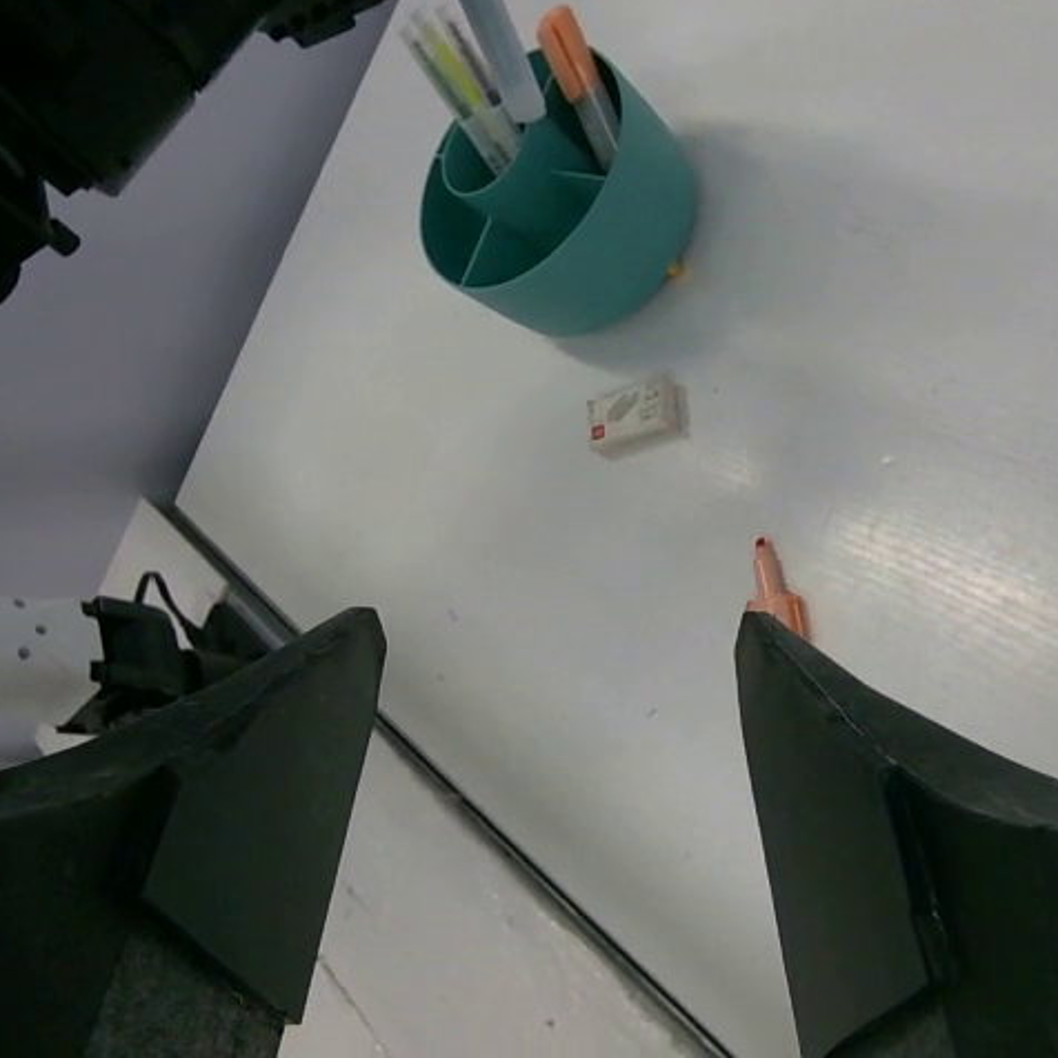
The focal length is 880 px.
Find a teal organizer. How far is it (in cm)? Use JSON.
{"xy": [605, 234], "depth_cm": 45.3}
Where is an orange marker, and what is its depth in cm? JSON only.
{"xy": [770, 567], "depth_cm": 43.6}
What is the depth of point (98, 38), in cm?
29.3
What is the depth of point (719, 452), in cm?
47.4
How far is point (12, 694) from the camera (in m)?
0.50
